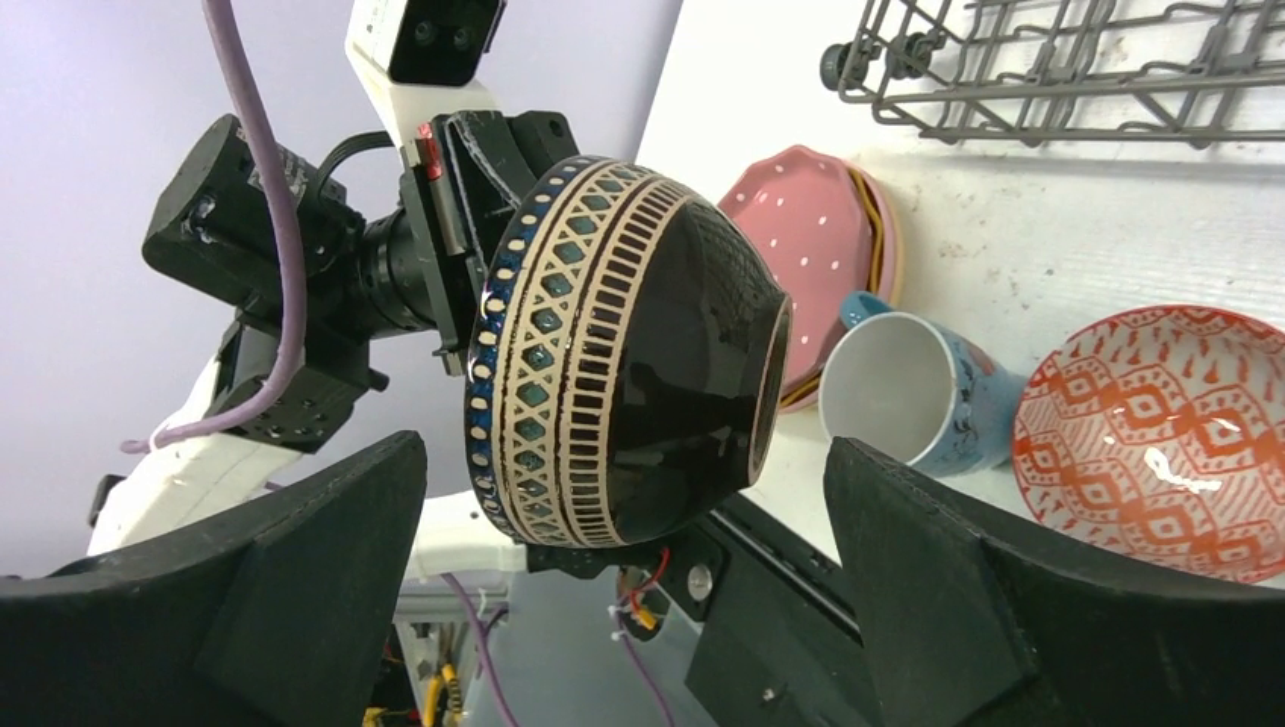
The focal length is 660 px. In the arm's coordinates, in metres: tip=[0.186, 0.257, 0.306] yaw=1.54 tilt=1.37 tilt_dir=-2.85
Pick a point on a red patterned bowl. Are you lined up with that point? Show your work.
Red patterned bowl: at (1149, 432)
Going straight down, the gripper lands at: (624, 442)
Error right in the image ≈ 0.005 m
Error up in the image ≈ 0.037 m
Image right, in the arm's axes = (cos(yaw), sin(yaw)) = (cos(1.54), sin(1.54)) = (0.031, 1.000)
Image up, in the arm's axes = (-sin(yaw), cos(yaw)) = (-1.000, 0.031)
Move = error right × image right + error up × image up = 0.005 × (0.031, 1.000) + 0.037 × (-1.000, 0.031) = (-0.037, 0.006) m
Goal = tip + move = (0.186, 0.257) + (-0.037, 0.006) = (0.149, 0.263) m
Length of the move = √((-0.037)² + 0.006²) = 0.037 m
Lined up (within 0.02 m)? 0.037 ≥ 0.02, so no
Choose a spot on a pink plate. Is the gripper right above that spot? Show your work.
Pink plate: at (791, 203)
Going straight down, the gripper lands at: (624, 442)
Error right in the image ≈ -0.169 m (measured in the arm's xy plane; from this camera angle, the point appears right of the landing spot)
Error up in the image ≈ 0.239 m
Image right, in the arm's axes = (cos(yaw), sin(yaw)) = (cos(1.54), sin(1.54)) = (0.031, 1.000)
Image up, in the arm's axes = (-sin(yaw), cos(yaw)) = (-1.000, 0.031)
Move = error right × image right + error up × image up = -0.169 × (0.031, 1.000) + 0.239 × (-1.000, 0.031) = (-0.244, -0.162) m
Goal = tip + move = (0.186, 0.257) + (-0.244, -0.162) = (-0.058, 0.095) m
Length of the move = √((-0.244)² + (-0.162)²) = 0.293 m
Lined up (within 0.02 m)? 0.293 ≥ 0.02, so no
